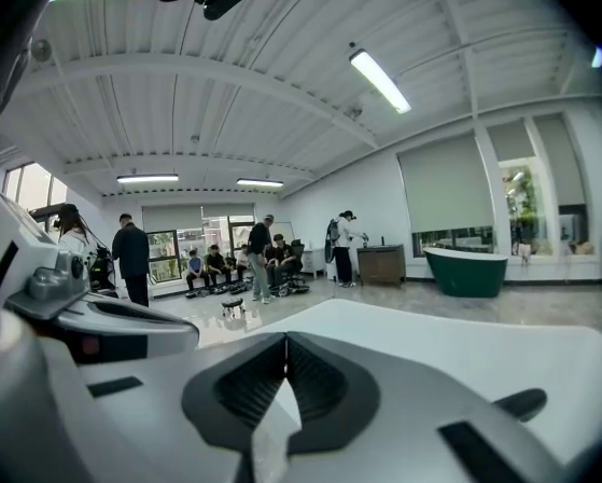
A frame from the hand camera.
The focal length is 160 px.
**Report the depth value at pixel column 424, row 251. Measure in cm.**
223.2 centimeters.

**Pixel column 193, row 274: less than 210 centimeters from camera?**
No.

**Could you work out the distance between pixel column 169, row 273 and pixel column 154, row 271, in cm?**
44.7 centimeters.

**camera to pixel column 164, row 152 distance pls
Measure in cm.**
213.5 centimeters.

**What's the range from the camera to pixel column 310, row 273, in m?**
4.693 meters.

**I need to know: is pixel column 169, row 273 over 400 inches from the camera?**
No.

